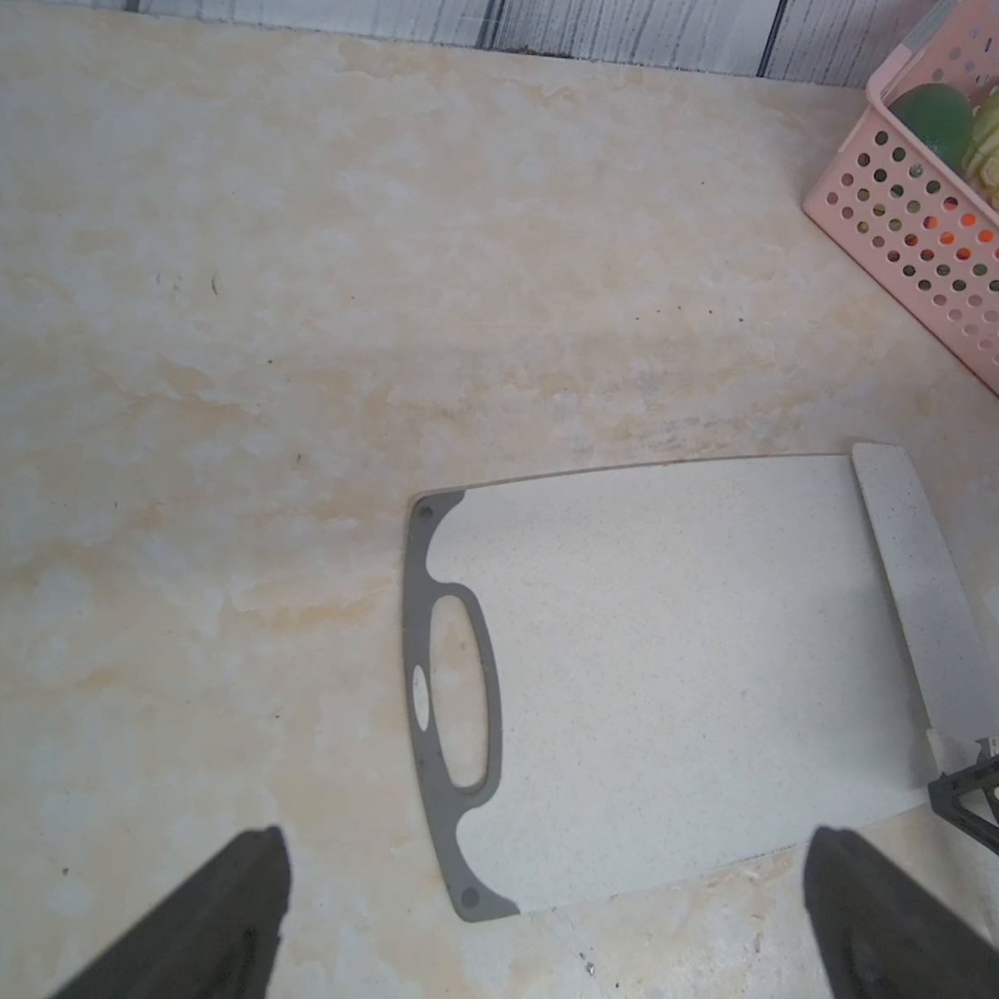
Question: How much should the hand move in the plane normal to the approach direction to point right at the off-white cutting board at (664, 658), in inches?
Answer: Right 3.1 in and down 4.5 in

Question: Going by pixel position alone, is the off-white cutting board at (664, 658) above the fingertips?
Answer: Yep

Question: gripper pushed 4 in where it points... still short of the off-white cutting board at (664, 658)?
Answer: Yep

